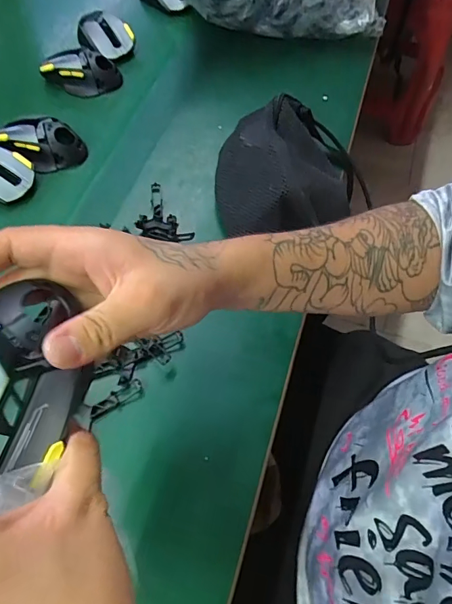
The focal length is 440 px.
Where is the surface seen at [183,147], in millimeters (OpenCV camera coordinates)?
(-56, -205, 587)

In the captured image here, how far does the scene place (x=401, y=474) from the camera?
299mm

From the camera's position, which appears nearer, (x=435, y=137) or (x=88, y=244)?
(x=88, y=244)

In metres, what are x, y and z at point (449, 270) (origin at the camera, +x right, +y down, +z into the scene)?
(0.176, -0.025, 0.347)

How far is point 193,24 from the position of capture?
0.697m

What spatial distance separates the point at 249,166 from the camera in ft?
1.620

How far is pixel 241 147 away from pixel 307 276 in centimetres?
25.2

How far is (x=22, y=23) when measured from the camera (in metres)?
0.809

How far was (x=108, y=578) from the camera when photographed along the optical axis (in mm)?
198

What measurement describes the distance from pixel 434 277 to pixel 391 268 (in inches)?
1.61

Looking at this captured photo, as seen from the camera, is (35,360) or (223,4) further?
(223,4)

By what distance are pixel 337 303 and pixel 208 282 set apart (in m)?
0.127

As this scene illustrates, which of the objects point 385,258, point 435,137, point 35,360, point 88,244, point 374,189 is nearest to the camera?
point 35,360

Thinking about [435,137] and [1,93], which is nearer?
[1,93]

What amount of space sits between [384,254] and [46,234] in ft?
0.791

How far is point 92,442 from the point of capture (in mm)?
237

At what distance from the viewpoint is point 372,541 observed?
1.058ft

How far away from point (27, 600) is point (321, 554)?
28.1 centimetres

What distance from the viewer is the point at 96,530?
20.9 cm

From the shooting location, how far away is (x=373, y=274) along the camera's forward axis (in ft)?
1.122

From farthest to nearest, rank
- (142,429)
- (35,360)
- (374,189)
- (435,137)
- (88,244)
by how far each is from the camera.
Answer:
(374,189), (435,137), (142,429), (88,244), (35,360)

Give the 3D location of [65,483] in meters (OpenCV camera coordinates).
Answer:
(-0.078, 0.088, 0.214)

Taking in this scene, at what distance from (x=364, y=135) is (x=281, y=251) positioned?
4.638 feet
